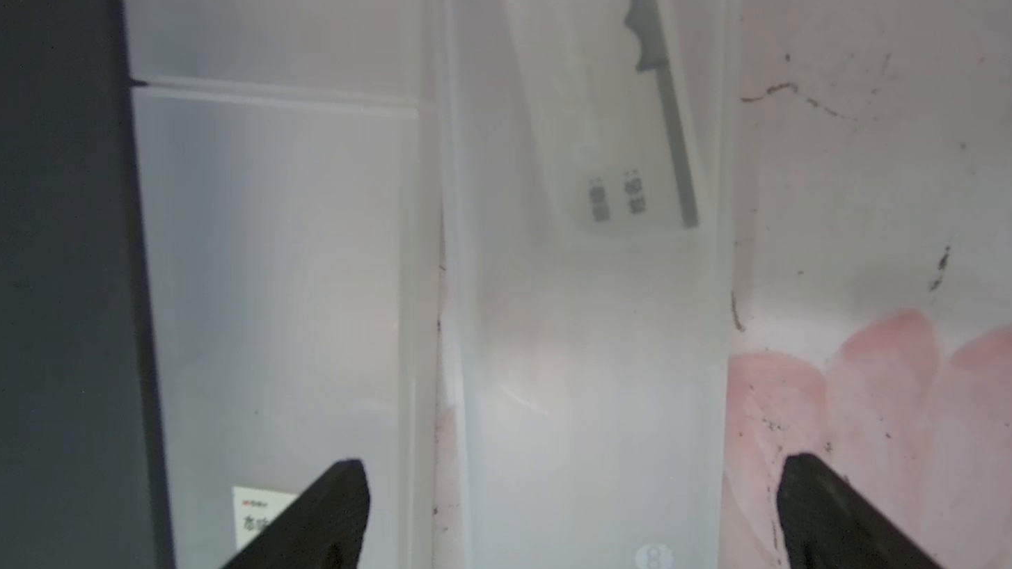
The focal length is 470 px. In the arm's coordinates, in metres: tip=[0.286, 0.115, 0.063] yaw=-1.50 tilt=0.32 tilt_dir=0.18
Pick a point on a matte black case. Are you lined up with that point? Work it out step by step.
Matte black case: at (30, 345)
Going straight down, the gripper lands at: (577, 363)
Gap right in the image ≈ -0.153 m
Gap up in the image ≈ 0.010 m
Image right, in the arm's axes = (cos(yaw), sin(yaw)) = (cos(-1.50), sin(-1.50)) = (0.071, -0.997)
Image up, in the arm's axes = (-sin(yaw), cos(yaw)) = (0.997, 0.071)
Move = gap right × image right + gap up × image up = -0.153 × (0.071, -0.997) + 0.010 × (0.997, 0.071) = (-0.001, 0.153) m
New position = tip + move = (0.286, 0.115) + (-0.001, 0.153) = (0.285, 0.268) m
Distance to move = √((-0.001)² + 0.153²) = 0.153 m
Lined up (within 0.02 m)? 0.153 ≥ 0.02, so no
